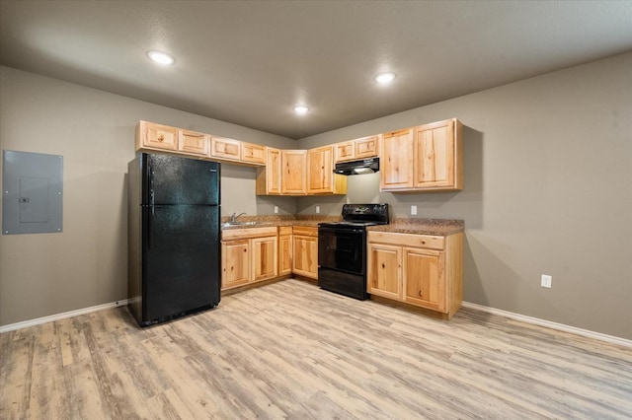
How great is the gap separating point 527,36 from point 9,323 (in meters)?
5.32

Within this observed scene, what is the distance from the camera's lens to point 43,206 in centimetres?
272

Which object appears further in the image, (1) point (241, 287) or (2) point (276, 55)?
(1) point (241, 287)

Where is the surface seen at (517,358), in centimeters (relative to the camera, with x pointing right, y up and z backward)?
(162, -119, -209)

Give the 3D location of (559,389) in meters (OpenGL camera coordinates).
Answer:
(1.62, -1.20, -1.74)

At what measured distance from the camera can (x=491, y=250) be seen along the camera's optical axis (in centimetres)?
301

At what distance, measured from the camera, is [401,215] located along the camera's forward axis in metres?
3.75

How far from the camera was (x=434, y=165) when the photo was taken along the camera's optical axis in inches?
122

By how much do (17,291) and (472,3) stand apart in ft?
15.2

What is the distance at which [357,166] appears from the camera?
3.78 m

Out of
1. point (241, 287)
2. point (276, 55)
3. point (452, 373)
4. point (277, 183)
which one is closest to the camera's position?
point (452, 373)

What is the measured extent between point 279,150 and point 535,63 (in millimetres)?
3408

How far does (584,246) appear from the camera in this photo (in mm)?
2498

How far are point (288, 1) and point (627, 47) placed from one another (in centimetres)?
289

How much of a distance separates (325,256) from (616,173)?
3.14 m

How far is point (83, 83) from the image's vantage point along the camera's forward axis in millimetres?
2881

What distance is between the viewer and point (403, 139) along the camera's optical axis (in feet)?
11.0

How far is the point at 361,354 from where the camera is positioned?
7.06ft

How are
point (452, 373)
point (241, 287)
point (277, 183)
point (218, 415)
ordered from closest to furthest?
1. point (218, 415)
2. point (452, 373)
3. point (241, 287)
4. point (277, 183)

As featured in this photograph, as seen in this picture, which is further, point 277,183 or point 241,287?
point 277,183

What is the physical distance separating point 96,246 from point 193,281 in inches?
48.1

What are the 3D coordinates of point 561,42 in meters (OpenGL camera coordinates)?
(2.04, 1.39, -2.17)

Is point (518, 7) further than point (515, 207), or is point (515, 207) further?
point (515, 207)
